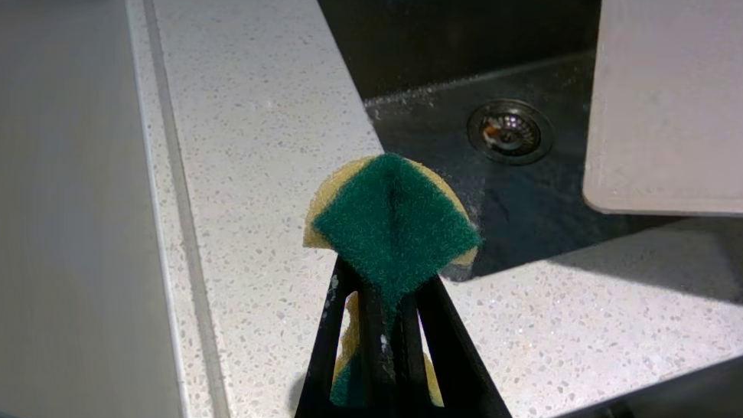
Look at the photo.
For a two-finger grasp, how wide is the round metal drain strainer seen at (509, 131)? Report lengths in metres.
0.119
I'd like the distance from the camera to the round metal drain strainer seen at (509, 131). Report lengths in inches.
27.5
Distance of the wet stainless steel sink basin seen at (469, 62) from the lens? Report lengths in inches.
27.9
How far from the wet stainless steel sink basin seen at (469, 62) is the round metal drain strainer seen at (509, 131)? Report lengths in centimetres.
11.6
